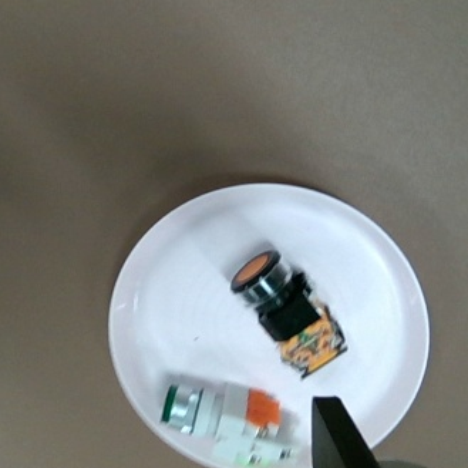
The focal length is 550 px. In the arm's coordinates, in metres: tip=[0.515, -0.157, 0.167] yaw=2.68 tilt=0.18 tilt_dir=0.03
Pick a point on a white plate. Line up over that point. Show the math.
White plate: pixel (178, 286)
Where the gripper would land: (208, 251)
Error right in the picture ≈ -0.018 m
Error up in the picture ≈ -0.022 m
Picture right, in the arm's axes = (cos(yaw), sin(yaw)) = (cos(2.68), sin(2.68)) = (-0.895, 0.445)
Picture up, in the arm's axes = (-sin(yaw), cos(yaw)) = (-0.445, -0.895)
Move = error right × picture right + error up × picture up = -0.018 × (-0.895, 0.445) + (-0.022) × (-0.445, -0.895) = (0.026, 0.012) m
Target = tip + move = (0.515, -0.157) + (0.026, 0.012) = (0.541, -0.145) m
Distance to move = √(0.026² + 0.012²) = 0.029 m
Lined up to begin with (within 0.02 m)? 0.029 ≥ 0.02, so no
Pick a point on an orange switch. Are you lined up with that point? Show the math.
Orange switch: pixel (283, 300)
Where the gripper would land: (208, 251)
Error right in the picture ≈ 0.044 m
Error up in the picture ≈ -0.022 m
Picture right, in the arm's axes = (cos(yaw), sin(yaw)) = (cos(2.68), sin(2.68)) = (-0.895, 0.445)
Picture up, in the arm's axes = (-sin(yaw), cos(yaw)) = (-0.445, -0.895)
Move = error right × picture right + error up × picture up = 0.044 × (-0.895, 0.445) + (-0.022) × (-0.445, -0.895) = (-0.030, 0.039) m
Target = tip + move = (0.515, -0.157) + (-0.030, 0.039) = (0.485, -0.118) m
Distance to move = √((-0.030)² + 0.039²) = 0.049 m
Lined up (within 0.02 m)? 0.049 ≥ 0.02, so no
